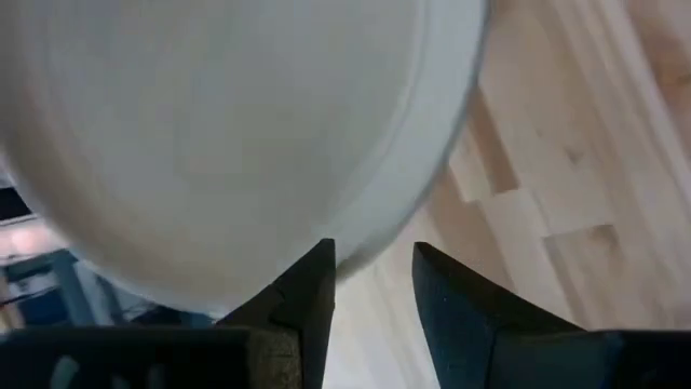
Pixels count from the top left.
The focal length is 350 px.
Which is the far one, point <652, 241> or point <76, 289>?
point <76, 289>
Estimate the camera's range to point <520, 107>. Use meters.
0.239
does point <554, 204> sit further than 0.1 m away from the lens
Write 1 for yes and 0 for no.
1
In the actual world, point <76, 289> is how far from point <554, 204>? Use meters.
3.322
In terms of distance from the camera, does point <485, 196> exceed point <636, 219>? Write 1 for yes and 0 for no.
1
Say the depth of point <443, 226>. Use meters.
0.295
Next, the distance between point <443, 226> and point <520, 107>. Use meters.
0.110
